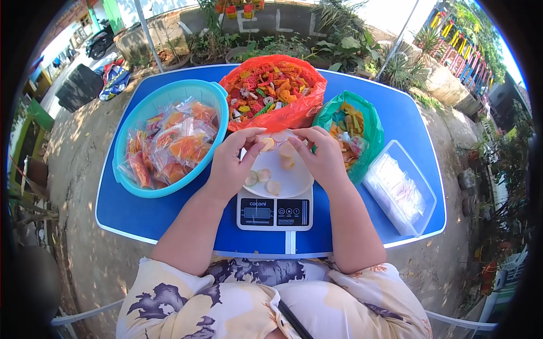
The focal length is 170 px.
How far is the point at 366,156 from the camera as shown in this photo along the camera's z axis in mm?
384

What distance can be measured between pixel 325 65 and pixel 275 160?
1.714m

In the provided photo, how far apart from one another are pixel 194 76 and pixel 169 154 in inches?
17.76

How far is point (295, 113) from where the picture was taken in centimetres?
36.4

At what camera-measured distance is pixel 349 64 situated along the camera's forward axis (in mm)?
1267

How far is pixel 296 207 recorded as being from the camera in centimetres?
35.9

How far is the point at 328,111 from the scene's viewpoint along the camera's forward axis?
15.11 inches

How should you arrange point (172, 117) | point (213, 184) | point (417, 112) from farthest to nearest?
1. point (417, 112)
2. point (172, 117)
3. point (213, 184)

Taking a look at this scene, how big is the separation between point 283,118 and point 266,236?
0.255m

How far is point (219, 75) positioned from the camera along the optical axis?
557 millimetres

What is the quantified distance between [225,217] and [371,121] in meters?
0.434

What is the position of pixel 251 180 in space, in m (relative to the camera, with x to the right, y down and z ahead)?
(-0.044, 0.006, 0.350)

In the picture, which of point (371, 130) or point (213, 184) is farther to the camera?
point (371, 130)

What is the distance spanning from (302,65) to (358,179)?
1.155 feet

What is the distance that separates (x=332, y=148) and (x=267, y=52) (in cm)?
118.1

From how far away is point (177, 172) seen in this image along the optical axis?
1.026ft

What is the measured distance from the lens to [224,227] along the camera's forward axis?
1.154 ft

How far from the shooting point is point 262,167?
1.179ft

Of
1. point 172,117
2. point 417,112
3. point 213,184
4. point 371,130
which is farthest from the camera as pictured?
point 417,112

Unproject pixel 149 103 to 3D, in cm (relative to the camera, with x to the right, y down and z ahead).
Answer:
(-34.3, -20.6, 35.8)

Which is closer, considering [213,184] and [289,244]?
[213,184]

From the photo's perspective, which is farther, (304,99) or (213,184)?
(304,99)

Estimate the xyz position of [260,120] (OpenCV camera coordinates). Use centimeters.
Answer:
(-3.0, -12.4, 36.5)
